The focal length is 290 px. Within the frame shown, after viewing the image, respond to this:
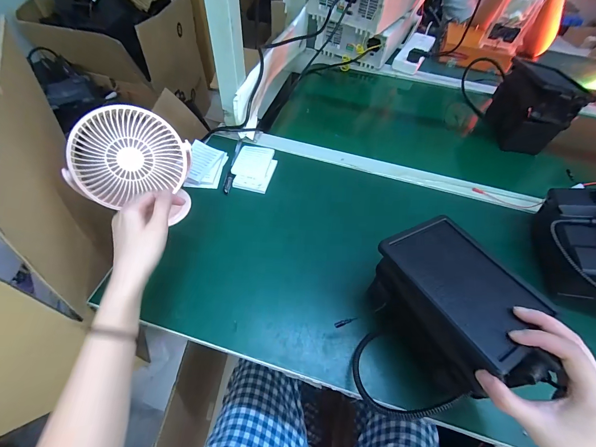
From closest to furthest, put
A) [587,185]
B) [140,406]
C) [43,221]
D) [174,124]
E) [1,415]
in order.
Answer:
[43,221] → [587,185] → [1,415] → [140,406] → [174,124]

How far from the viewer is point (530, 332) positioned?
267mm

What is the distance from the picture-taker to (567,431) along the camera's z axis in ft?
0.826

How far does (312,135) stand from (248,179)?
0.468 m

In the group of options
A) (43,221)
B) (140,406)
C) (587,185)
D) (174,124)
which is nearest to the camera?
(43,221)

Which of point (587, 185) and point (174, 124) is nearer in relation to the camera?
point (587, 185)

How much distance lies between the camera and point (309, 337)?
403mm

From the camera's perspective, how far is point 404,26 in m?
0.893

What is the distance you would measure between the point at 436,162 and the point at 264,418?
2.542 feet

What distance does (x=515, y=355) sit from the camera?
0.869 ft

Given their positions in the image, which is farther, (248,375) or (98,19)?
(98,19)

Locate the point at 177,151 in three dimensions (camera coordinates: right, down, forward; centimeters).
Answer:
(-18.9, -11.3, 45.0)

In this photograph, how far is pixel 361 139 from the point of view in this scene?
1.033 m

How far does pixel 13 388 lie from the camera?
62.8cm

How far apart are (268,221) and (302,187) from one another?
0.394 ft

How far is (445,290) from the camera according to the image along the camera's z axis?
0.305m

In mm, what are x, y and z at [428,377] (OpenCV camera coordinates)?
(160, 190, 354)

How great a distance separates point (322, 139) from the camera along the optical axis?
962mm

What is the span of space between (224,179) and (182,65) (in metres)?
1.223

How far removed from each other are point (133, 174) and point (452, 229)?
17.72 inches

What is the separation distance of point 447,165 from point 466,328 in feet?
2.152

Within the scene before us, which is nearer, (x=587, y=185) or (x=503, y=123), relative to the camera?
(x=587, y=185)

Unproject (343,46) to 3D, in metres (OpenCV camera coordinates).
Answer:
(0.133, -0.516, 0.840)
